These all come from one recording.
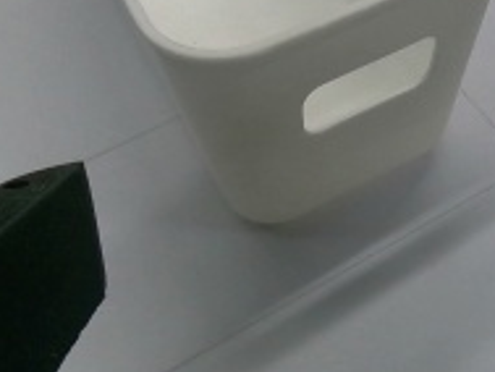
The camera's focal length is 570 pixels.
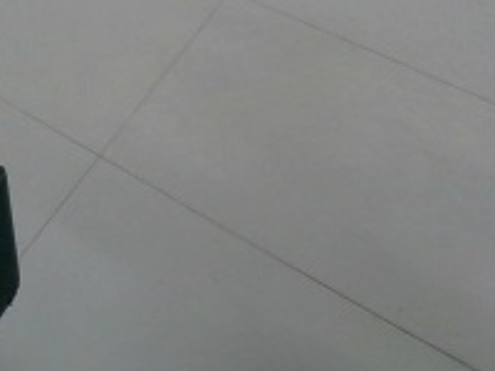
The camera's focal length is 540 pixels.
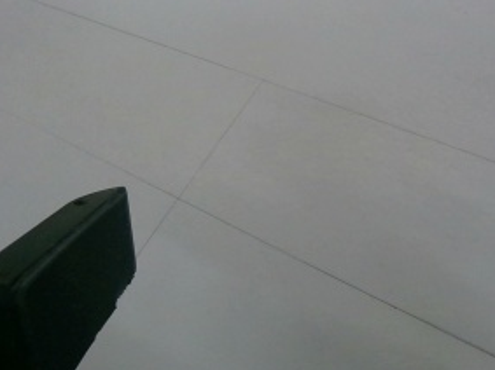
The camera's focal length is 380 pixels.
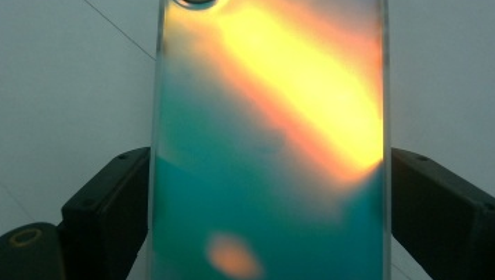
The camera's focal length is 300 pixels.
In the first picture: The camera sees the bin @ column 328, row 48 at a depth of 13.4 cm.
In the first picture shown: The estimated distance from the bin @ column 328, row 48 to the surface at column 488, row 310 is 10.5 cm.
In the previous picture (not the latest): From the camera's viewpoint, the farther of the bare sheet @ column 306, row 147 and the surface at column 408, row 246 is the bare sheet @ column 306, row 147.
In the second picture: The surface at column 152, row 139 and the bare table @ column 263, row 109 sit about 4.4 cm from each other.
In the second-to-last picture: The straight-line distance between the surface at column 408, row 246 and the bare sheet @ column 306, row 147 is 7.6 cm.
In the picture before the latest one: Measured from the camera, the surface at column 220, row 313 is 18.1 cm away.
